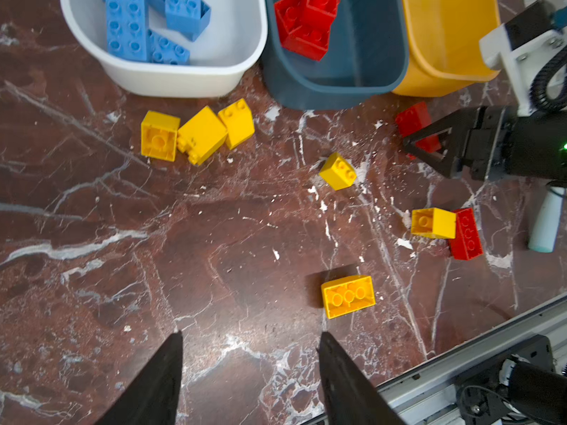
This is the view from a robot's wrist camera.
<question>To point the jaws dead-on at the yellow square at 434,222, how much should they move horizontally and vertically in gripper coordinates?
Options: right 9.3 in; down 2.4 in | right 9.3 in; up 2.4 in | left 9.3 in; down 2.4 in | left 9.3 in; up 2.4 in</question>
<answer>right 9.3 in; down 2.4 in</answer>
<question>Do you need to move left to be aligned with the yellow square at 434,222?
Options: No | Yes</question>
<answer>No</answer>
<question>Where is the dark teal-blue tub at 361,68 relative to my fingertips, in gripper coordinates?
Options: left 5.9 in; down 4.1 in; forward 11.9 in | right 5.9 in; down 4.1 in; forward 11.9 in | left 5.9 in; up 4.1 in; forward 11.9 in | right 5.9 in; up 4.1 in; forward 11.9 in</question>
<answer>right 5.9 in; up 4.1 in; forward 11.9 in</answer>
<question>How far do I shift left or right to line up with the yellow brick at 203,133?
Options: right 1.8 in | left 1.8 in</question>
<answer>left 1.8 in</answer>
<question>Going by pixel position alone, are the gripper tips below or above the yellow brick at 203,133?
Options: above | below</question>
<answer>below</answer>
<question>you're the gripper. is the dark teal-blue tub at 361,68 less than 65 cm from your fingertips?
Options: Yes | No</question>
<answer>Yes</answer>
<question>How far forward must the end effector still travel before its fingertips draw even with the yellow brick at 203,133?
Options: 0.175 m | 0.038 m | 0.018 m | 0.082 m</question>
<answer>0.175 m</answer>
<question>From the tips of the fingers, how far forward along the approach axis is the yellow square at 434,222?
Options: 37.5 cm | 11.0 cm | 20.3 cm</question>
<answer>20.3 cm</answer>
